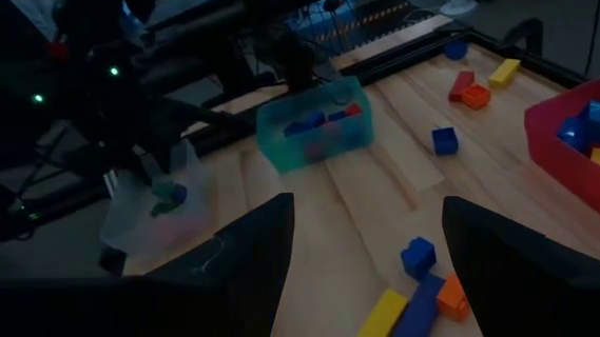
Tell me if the small blue block @ <418, 256> is wider than 20 mm.
Options: Yes | No
Answer:
Yes
Of the two, the teal bin @ <341, 136> and the small blue block @ <418, 256>, which one is farther back?
Options: the small blue block | the teal bin
Answer:
the teal bin
